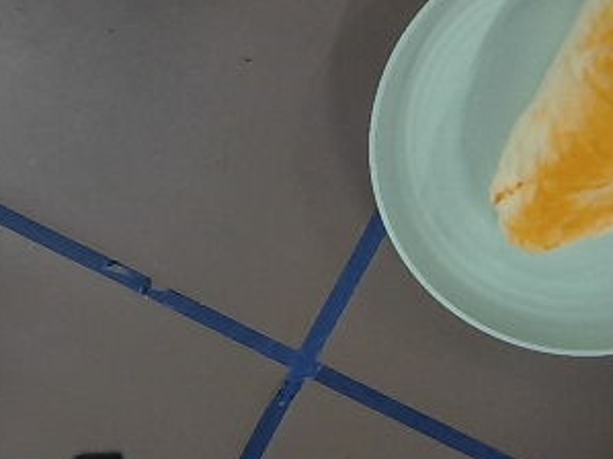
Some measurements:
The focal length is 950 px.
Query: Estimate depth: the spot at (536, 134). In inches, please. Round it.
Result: 16 in
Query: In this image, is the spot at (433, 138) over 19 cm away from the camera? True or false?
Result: True
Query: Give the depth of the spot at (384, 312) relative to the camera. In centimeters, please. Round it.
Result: 49 cm
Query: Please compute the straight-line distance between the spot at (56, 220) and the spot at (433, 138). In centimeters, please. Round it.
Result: 19 cm
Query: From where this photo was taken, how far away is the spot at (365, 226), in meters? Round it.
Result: 0.47 m
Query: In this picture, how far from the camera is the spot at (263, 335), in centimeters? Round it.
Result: 50 cm
